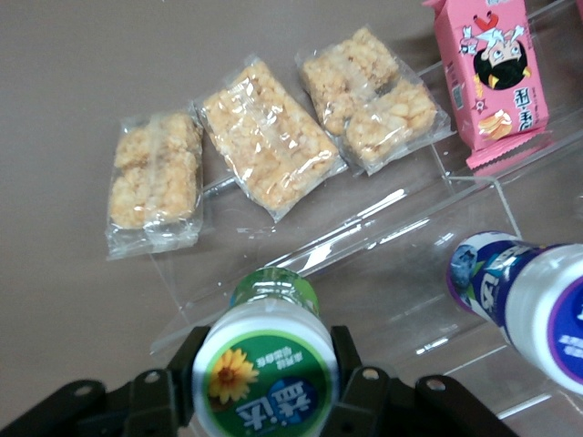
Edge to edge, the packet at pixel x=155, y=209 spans 66 mm.
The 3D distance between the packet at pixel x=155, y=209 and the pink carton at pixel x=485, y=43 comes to 241 mm.
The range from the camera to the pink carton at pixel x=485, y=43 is 219 mm.
